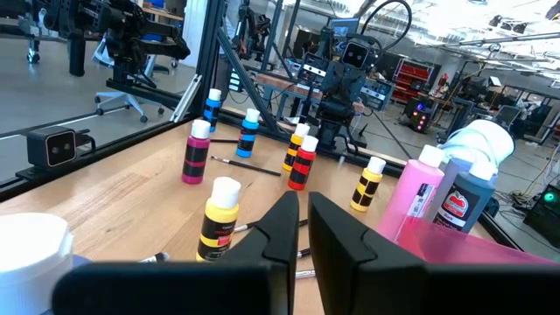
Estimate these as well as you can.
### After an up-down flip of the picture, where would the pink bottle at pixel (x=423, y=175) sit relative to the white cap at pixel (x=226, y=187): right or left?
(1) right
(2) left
1

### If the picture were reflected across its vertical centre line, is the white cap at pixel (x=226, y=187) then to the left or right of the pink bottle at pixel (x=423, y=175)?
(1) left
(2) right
2

